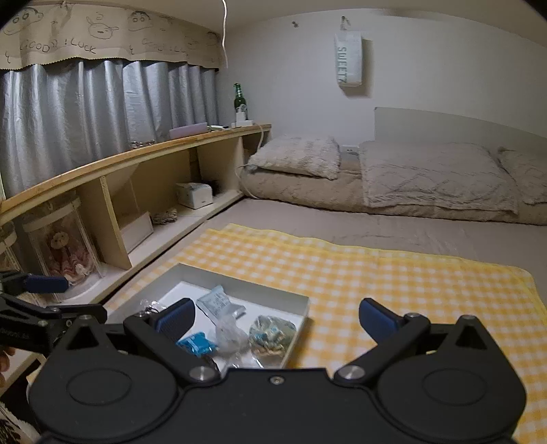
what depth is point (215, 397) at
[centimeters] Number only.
4.7

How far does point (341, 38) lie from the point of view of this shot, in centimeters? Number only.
91.5

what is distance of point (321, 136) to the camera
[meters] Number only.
1.119

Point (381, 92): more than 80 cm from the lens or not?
Yes

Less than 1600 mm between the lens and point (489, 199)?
Yes

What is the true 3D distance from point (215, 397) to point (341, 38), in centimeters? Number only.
134.7

